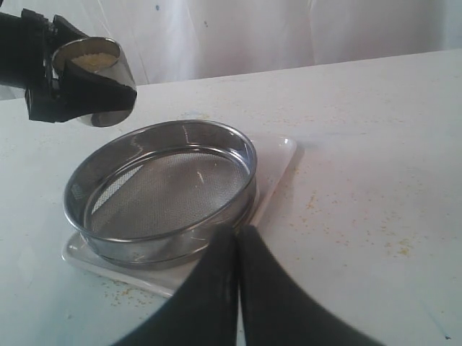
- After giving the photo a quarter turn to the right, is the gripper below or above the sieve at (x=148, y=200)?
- Below
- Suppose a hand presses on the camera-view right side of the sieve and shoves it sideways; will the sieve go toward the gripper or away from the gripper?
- Away from the gripper
